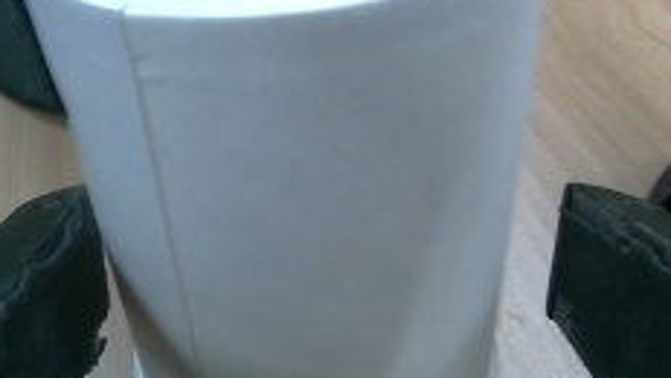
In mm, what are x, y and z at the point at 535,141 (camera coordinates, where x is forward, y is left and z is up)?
(231, -70, 17)

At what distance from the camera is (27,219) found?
0.269 ft

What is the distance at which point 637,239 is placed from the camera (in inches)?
3.29

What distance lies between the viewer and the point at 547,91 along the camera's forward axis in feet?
0.80

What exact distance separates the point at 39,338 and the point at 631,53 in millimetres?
241

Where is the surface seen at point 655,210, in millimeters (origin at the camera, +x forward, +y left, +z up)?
(92, -44, -3)

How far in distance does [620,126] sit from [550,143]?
0.03 metres

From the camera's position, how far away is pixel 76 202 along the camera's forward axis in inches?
3.47

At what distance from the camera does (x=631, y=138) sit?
0.23m

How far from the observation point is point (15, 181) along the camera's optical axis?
0.24 metres

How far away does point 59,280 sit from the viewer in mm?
76

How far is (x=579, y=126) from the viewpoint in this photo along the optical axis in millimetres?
233

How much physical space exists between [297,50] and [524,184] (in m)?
0.18

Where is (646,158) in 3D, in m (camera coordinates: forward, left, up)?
(0.223, -0.104, 0.010)

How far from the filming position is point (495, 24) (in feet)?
0.22
